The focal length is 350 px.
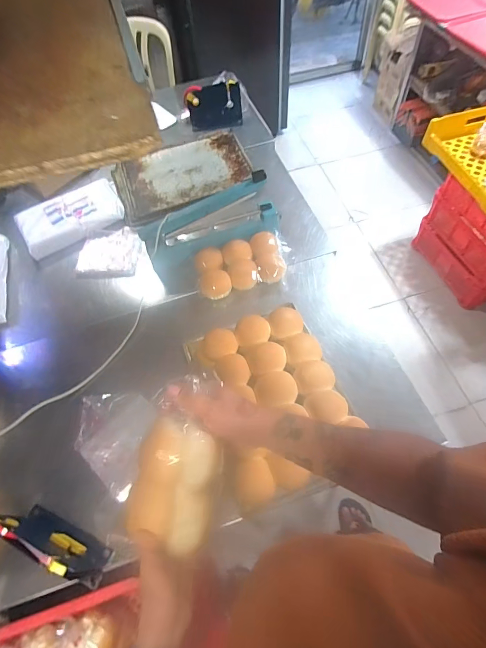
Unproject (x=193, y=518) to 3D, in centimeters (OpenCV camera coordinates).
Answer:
(-5.8, 22.7, 40.3)

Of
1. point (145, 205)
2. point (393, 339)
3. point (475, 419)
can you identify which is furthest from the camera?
point (393, 339)

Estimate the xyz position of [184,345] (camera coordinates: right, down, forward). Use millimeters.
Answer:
(-160, 60, 948)

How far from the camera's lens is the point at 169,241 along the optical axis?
1.02 meters

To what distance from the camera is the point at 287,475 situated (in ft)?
2.33

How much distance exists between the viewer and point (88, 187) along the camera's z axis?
1261mm

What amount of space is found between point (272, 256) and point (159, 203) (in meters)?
0.47

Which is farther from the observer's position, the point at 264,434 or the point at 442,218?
the point at 442,218

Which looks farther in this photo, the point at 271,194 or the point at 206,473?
the point at 271,194

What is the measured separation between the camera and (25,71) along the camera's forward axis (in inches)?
9.97

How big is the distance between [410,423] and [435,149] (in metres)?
1.34

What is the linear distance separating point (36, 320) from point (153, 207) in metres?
0.52

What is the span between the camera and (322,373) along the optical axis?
2.542 feet

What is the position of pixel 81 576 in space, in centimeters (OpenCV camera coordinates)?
(-31.8, 49.7, 68.2)

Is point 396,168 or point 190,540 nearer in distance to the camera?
point 190,540

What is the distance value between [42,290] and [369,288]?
1564 mm

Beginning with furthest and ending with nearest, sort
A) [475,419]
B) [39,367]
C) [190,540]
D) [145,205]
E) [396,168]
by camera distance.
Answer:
1. [396,168]
2. [475,419]
3. [145,205]
4. [39,367]
5. [190,540]

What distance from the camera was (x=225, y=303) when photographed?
39.75 inches

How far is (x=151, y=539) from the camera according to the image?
39.5 centimetres

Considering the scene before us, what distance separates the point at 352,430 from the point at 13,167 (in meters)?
0.40

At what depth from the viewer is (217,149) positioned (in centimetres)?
132.2

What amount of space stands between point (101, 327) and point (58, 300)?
169 mm

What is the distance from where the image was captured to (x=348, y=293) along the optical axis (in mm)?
1924
